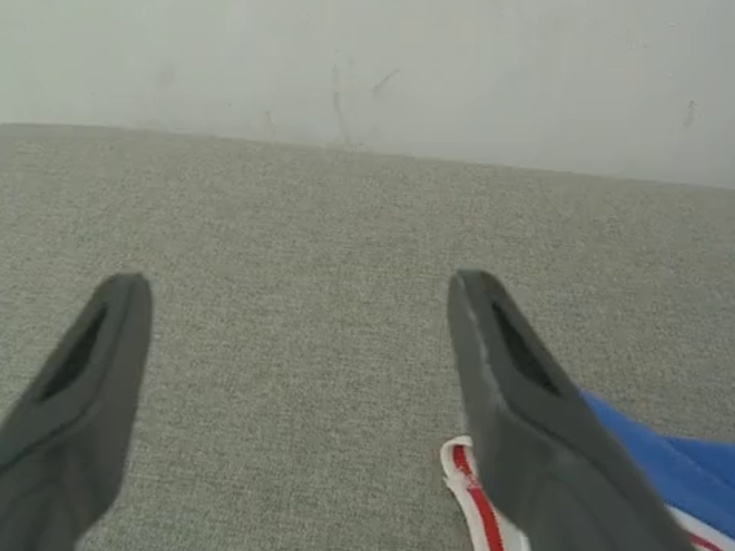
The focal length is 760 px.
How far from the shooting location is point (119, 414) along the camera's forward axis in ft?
0.282

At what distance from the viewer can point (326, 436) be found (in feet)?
0.895

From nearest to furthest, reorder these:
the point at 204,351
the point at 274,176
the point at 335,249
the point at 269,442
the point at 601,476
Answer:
the point at 601,476, the point at 269,442, the point at 204,351, the point at 335,249, the point at 274,176

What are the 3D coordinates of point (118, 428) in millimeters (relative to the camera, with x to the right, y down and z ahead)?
(-28, 17, 85)

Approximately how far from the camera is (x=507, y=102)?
58.4 centimetres

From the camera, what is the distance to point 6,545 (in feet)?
0.218

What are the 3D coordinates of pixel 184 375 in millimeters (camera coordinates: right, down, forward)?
(-71, 38, 295)

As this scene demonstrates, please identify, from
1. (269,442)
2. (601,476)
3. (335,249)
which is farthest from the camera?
(335,249)

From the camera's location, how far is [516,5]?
0.535 meters

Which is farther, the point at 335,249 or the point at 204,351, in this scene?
the point at 335,249

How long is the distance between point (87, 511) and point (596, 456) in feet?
0.171

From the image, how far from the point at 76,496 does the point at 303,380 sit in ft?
0.714

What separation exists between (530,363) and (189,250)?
0.298 meters

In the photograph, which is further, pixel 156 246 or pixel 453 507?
pixel 156 246

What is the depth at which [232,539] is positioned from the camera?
0.242 m

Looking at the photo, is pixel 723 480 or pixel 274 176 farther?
pixel 274 176

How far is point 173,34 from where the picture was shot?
588 mm

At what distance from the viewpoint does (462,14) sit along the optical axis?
1.787ft

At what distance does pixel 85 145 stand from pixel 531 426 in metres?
0.457

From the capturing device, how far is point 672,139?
584 millimetres

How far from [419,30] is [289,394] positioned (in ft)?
1.178

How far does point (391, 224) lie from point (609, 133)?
0.903 feet

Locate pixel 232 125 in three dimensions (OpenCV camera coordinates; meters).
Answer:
(-0.117, -0.127, 0.635)
